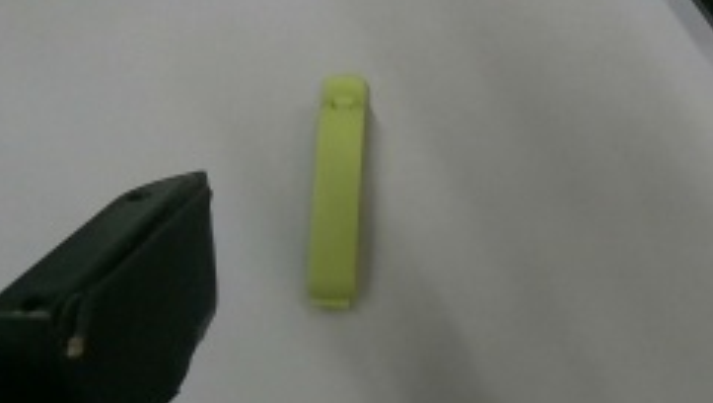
small yellow-green clip (x, y): (338, 188)
pixel (39, 108) observed depth: 19.5 cm
pixel (613, 312) distance to camera: 17.8 cm
